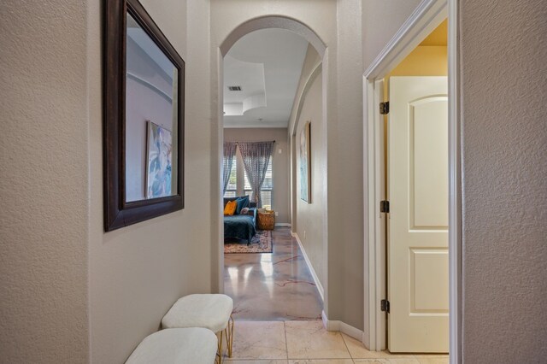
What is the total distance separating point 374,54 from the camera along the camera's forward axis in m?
1.82

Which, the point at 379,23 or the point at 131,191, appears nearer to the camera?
the point at 131,191

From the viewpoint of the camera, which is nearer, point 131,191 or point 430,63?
point 131,191

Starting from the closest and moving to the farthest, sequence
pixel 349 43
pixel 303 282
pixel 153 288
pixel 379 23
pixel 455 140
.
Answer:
pixel 455 140 < pixel 153 288 < pixel 379 23 < pixel 349 43 < pixel 303 282

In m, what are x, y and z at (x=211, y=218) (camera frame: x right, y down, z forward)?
(-0.48, 0.28, 2.06)

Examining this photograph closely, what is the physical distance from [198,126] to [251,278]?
225 cm

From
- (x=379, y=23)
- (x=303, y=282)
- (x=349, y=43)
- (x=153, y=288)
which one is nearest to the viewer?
(x=153, y=288)

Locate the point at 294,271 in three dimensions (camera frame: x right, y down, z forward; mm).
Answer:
(300, 1280, 3779)

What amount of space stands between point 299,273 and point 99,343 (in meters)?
2.97

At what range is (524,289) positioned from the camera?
28.8 inches

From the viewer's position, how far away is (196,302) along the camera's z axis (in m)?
1.65

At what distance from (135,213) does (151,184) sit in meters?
0.21

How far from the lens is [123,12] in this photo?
1054mm

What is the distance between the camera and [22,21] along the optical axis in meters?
0.72

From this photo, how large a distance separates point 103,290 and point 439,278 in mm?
2042

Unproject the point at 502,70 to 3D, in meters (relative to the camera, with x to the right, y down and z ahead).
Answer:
(0.68, -0.33, 0.79)

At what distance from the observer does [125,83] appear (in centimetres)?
107

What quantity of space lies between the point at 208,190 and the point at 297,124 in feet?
13.0

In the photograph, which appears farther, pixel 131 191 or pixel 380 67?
pixel 380 67

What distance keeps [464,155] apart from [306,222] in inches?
142

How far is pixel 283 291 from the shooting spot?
9.95 ft

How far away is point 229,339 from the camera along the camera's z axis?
192 cm

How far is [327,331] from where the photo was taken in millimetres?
2139
